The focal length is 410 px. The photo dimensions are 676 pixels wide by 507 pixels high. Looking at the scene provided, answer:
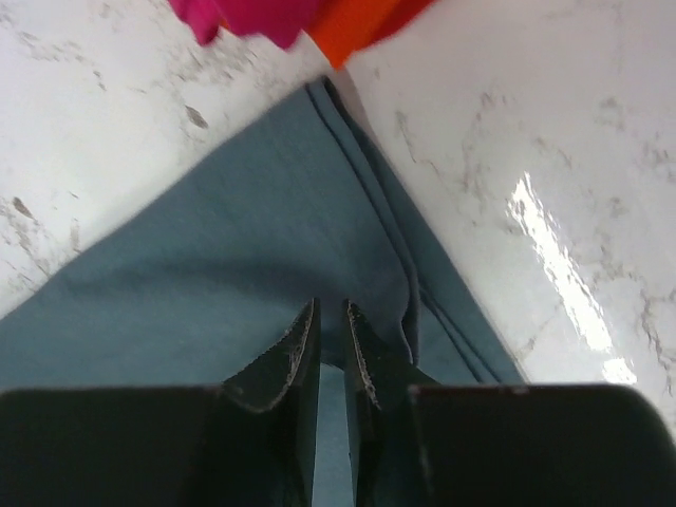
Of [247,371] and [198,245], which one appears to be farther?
[198,245]

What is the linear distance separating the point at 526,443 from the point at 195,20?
0.431ft

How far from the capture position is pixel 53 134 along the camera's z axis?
0.211m

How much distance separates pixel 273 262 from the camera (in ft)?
0.613

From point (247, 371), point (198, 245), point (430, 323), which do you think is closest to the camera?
point (247, 371)

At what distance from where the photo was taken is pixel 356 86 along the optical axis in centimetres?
16.0

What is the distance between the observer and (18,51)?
8.07 inches

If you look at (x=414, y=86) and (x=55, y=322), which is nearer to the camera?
(x=414, y=86)

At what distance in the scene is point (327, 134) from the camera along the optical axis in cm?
16.4

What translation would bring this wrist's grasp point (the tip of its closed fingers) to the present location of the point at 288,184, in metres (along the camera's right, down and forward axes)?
(-0.018, -0.050, 0.026)

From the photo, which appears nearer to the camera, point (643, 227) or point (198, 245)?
point (643, 227)

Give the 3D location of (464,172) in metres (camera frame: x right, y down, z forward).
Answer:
(0.048, -0.031, 0.156)

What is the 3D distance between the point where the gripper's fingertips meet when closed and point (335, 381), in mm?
56

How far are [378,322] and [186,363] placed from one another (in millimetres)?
107

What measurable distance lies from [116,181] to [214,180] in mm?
60

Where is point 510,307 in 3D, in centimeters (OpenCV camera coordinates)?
(6.9, 2.1, 16.3)

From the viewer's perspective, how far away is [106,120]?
199 mm

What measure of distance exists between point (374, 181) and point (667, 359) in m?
0.127

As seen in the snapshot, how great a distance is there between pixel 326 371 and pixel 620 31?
0.168 metres

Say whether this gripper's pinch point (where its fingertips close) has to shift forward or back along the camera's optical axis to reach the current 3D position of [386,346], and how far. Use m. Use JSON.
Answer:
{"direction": "back", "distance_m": 0.047}

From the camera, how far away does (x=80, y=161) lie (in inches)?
8.26

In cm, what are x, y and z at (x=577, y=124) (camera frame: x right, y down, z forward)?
(8.3, -4.5, 14.1)

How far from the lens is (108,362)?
228 mm

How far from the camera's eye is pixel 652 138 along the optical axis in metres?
0.136

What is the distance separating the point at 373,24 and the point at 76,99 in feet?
0.556

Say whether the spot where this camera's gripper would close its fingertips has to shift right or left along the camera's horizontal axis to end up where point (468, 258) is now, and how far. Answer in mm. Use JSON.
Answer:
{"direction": "right", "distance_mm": 54}

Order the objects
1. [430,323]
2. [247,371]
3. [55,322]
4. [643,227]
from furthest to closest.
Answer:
1. [55,322]
2. [430,323]
3. [643,227]
4. [247,371]
